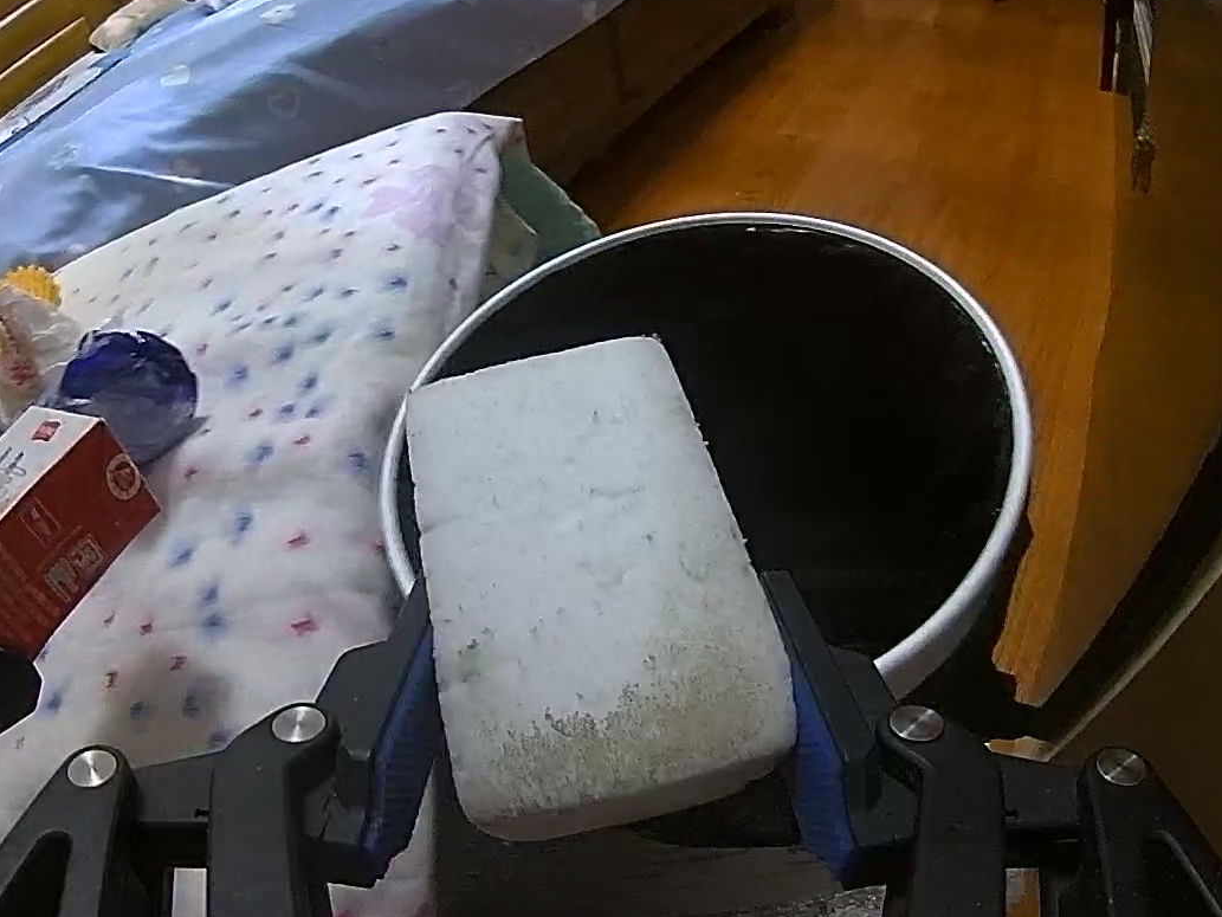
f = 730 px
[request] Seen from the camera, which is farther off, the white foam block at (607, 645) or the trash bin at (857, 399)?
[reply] the trash bin
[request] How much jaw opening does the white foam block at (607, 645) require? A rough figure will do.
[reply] 5 cm
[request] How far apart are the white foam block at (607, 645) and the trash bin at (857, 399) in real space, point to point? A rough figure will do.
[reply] 22 cm
